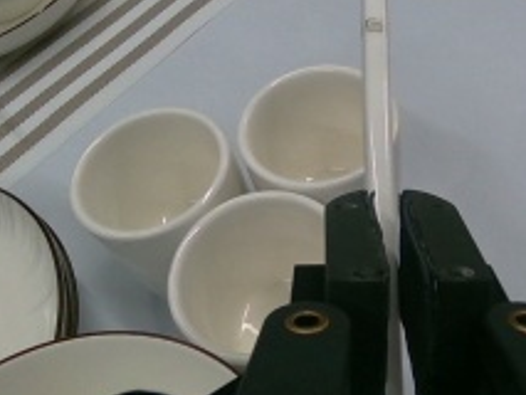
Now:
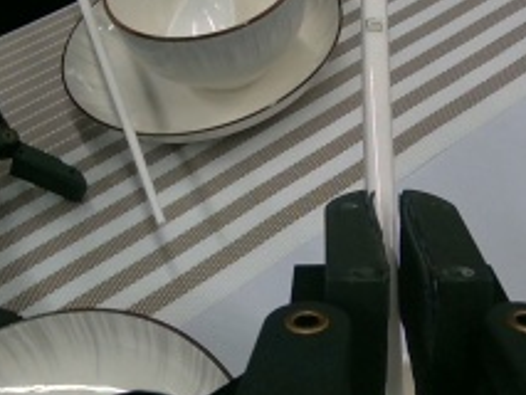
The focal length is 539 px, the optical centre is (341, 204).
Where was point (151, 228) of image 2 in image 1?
out of view
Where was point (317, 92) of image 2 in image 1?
[91, 9]
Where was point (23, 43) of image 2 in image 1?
out of view
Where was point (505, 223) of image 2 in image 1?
[255, 64]
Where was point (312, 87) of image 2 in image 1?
[87, 6]
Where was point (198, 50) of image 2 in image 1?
out of view
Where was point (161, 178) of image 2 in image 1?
out of view
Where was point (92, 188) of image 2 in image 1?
out of view
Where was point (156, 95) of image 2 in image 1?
out of view
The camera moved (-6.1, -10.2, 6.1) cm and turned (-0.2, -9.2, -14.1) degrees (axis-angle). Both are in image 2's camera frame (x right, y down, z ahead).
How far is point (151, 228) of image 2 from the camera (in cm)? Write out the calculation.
Same point in image 1: out of view, so can't triangulate
Estimated depth ≈ 29.6 cm
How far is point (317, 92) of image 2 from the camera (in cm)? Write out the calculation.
Same point in image 1: (91, 9)
Lens distortion: small
Corrected for the turn = (91, 9) rotated by (0.2, 9.2, 14.1) degrees = (240, -25)
Parallax in y = -25 - 92 = -117 px
Pixels from centre = -25 - 204 = -229 px
Depth = (focal length · move down - pixels from centre · move ahead) / parallax = (539 · (-10.2) - (-229) · 6.1) / (-117) = (-5497.8 - (-1396.9)) / (-117) = -4100.9 / (-117) = 35.1 cm
